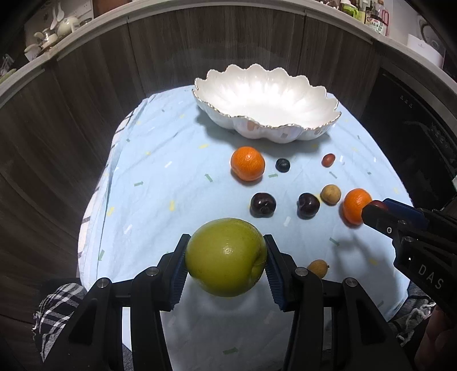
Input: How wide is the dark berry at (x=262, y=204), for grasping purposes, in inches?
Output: 1 in.
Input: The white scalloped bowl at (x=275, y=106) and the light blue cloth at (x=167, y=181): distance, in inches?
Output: 11 in.
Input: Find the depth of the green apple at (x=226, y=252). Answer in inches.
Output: 3 in.
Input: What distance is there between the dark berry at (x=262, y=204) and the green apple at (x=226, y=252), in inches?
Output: 5 in.
